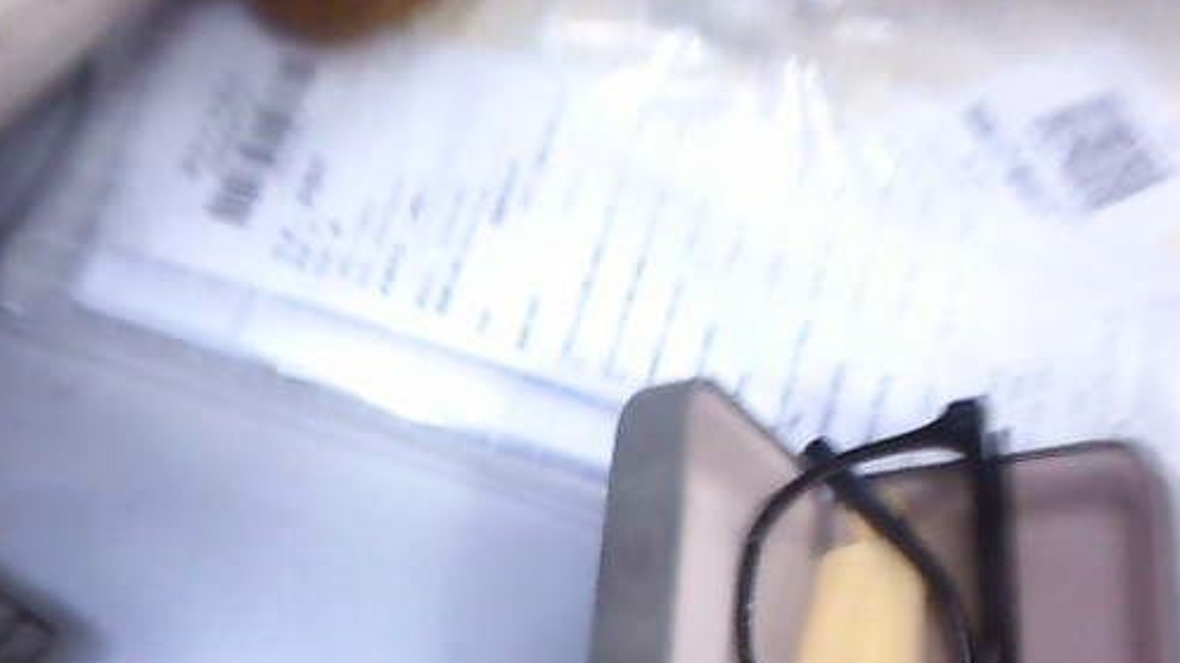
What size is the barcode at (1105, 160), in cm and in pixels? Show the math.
Actual span ≈ 2.8 cm
Edges: (1072, 104), (1127, 195)
Span in pixels = √((1127 − 1072)² + (195 − 104)²) = 106 px
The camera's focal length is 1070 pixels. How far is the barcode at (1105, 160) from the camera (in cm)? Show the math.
Depth = focal length × actual span ÷ span in pixels = 1070 × 2.8 ÷ 106 = 28.3 cm
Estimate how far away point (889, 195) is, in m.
0.264
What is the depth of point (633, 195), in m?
0.260
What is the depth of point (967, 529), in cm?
21.4
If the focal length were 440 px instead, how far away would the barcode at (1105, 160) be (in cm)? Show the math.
Depth = focal length × actual span ÷ span in pixels = 440 × 2.8 ÷ 106 = 11.6 cm
